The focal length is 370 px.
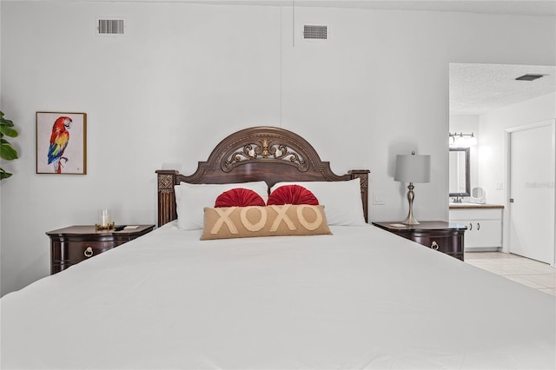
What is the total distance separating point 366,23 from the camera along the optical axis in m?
3.35

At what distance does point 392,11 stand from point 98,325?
345 cm

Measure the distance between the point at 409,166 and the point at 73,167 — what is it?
2854mm

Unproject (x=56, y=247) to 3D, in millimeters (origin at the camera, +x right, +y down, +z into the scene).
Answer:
(-1650, 462, 2754)

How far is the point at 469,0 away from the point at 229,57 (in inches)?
84.3

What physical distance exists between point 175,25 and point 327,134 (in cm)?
163

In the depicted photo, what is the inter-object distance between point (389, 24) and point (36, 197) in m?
3.47

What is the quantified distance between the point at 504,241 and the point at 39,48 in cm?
641

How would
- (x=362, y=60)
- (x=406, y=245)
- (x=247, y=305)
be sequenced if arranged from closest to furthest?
(x=247, y=305) → (x=406, y=245) → (x=362, y=60)

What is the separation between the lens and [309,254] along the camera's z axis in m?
1.74

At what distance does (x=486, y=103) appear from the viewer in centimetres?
549

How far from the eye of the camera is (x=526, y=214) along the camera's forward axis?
5316 millimetres

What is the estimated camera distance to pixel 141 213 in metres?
3.24

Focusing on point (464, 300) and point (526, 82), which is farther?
point (526, 82)

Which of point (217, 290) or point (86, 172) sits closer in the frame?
point (217, 290)

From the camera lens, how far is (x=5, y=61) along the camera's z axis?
10.3ft

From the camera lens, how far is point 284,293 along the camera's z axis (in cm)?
115

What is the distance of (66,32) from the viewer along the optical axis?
10.5 ft

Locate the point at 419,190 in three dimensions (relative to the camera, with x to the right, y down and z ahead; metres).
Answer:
(1.31, 0.05, 3.43)

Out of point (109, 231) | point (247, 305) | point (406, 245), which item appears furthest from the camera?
point (109, 231)

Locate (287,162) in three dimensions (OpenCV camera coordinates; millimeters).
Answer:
(79, -193, 3227)

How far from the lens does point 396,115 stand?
3385 millimetres
